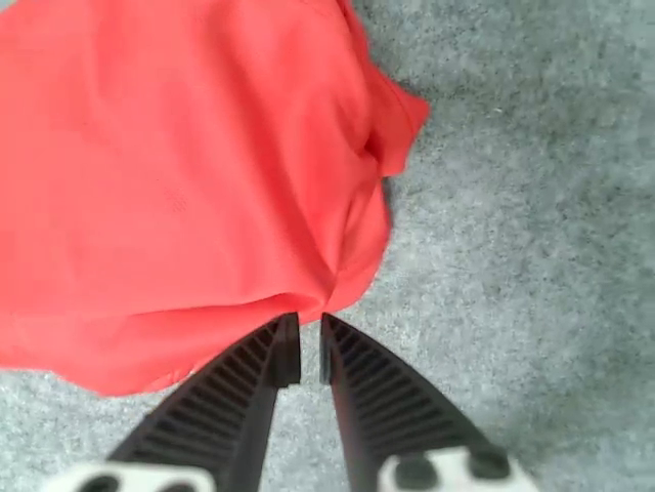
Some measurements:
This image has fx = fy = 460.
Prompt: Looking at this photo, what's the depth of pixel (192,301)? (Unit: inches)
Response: Roughly 7.0 in

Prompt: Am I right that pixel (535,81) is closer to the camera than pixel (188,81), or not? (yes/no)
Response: No

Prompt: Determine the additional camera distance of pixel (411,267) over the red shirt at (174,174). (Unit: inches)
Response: Roughly 2.7 in

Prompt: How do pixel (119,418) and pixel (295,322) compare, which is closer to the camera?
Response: Pixel (295,322)

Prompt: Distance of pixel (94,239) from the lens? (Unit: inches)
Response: Roughly 6.7 in

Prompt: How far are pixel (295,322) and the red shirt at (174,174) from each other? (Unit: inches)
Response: Roughly 2.9 in

